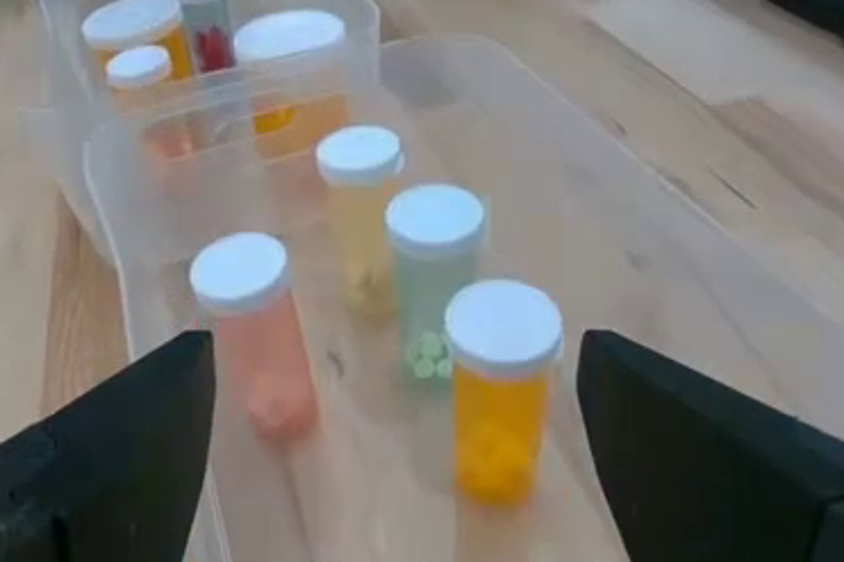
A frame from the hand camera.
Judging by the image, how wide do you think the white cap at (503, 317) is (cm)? It's about 2.7 cm across.
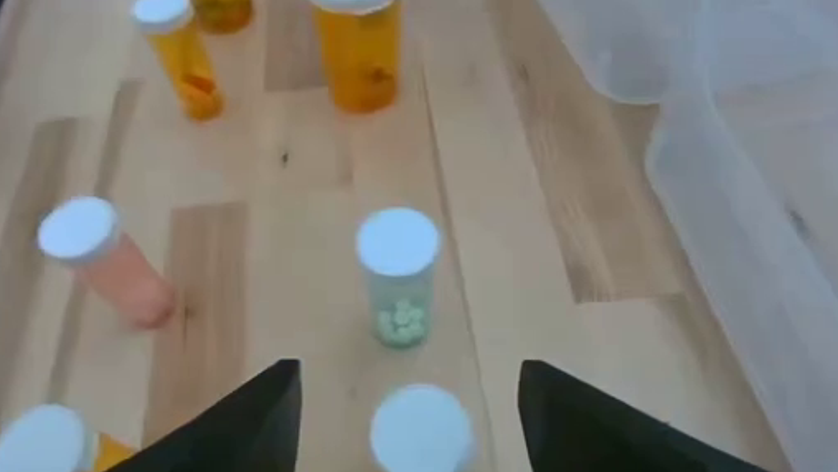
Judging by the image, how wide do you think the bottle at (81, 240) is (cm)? It's about 2.4 cm across.
